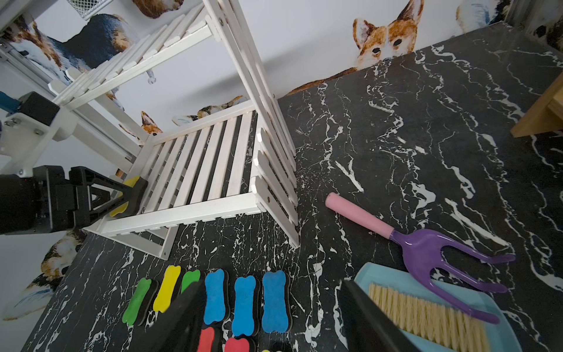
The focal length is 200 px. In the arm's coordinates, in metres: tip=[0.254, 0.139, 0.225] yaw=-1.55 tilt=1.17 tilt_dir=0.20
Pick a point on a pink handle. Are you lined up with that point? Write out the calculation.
Pink handle: at (360, 216)
Spot straight below the gripper: (343, 326)
Offset right in the image ≈ 0.053 m
Offset up in the image ≈ 0.124 m
Image right, in the arm's axes = (cos(yaw), sin(yaw)) = (cos(-1.55), sin(-1.55)) = (0.021, -1.000)
Image up, in the arm's axes = (-sin(yaw), cos(yaw)) = (1.000, 0.021)
Move = offset right × image right + offset up × image up = 0.053 × (0.021, -1.000) + 0.124 × (1.000, 0.021) = (0.125, -0.050) m
New position = tip + move = (0.254, 0.139) + (0.125, -0.050) = (0.379, 0.089) m
Distance to move = √(0.125² + (-0.050)²) = 0.135 m
Lined up (within 0.02 m)? 0.135 ≥ 0.02, so no
